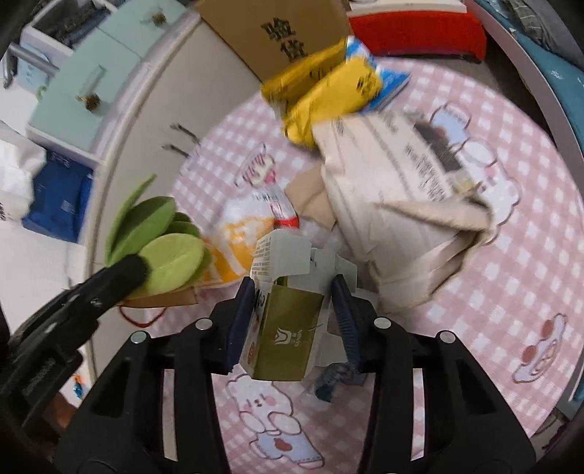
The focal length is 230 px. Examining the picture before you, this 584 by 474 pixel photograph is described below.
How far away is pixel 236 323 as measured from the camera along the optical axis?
3.12 inches

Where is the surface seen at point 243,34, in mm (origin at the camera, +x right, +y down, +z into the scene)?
(-191, -729, 615)

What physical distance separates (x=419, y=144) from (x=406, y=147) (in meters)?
0.013

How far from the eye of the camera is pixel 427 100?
163 mm

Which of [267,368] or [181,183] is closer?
[267,368]

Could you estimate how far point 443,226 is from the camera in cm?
12.2

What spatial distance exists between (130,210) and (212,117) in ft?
2.321

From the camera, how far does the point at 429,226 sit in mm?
124

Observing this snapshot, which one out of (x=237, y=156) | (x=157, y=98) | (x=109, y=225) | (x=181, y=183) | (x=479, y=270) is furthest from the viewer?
(x=157, y=98)

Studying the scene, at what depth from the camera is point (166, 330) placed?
0.248 metres

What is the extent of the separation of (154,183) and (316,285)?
1.895ft

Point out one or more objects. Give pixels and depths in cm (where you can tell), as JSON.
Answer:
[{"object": "pink checked round mat", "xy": [511, 277]}, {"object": "orange-and-white wrapper", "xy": [237, 233], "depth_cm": 17.7}, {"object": "crumpled newspaper", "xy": [409, 204], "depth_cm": 12.4}, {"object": "olive-green carton", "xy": [283, 334], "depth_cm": 9.9}]

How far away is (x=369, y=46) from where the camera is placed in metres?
0.878

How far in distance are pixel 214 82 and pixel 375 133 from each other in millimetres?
771

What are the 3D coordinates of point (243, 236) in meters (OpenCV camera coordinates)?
(-0.040, 0.009, 0.176)

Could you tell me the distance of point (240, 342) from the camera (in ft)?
0.252

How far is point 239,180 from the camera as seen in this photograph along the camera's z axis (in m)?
0.242

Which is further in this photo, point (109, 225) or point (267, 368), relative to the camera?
point (109, 225)
